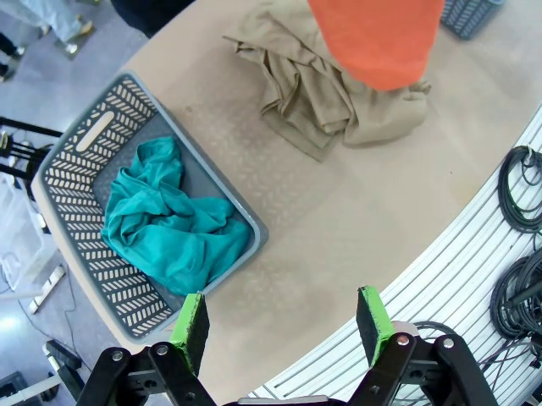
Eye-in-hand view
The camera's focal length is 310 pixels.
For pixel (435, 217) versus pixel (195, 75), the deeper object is pixel (195, 75).
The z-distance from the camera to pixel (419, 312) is five hundred twenty-three millimetres.
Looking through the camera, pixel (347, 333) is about five hundred forty-two millimetres away.
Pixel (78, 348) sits one thousand four hundred thirty-four millimetres from the camera.
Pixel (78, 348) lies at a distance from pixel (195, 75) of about one thousand seven hundred fifty-nine millimetres.
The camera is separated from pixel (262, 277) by four hundred thirty-six millimetres.
